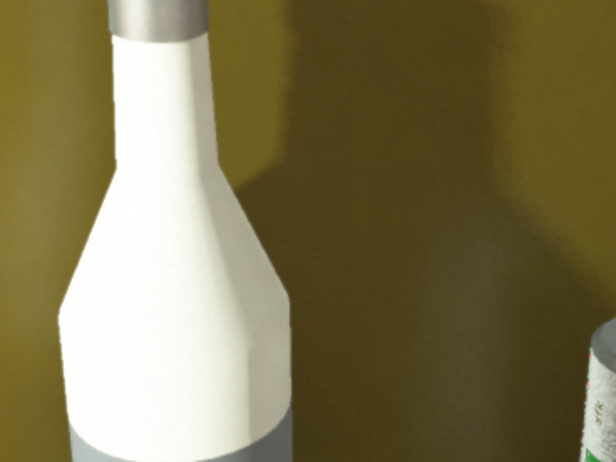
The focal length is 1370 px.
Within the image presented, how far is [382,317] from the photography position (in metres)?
0.56

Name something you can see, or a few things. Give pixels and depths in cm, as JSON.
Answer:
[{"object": "bottle", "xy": [176, 330], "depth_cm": 43.2}]

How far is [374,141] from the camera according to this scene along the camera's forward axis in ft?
1.70

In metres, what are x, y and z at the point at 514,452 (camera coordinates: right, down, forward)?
(0.094, 0.101, 0.619)

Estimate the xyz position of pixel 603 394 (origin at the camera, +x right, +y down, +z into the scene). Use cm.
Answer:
(11.8, 6.5, 53.9)

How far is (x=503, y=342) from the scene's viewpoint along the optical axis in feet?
1.93

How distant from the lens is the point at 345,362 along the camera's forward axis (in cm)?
55.7

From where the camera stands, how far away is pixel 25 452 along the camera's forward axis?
0.51 metres

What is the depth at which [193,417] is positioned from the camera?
44.2 cm

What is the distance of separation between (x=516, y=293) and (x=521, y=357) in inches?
1.31

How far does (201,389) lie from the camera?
0.44 m

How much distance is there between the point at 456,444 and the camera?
1.974ft
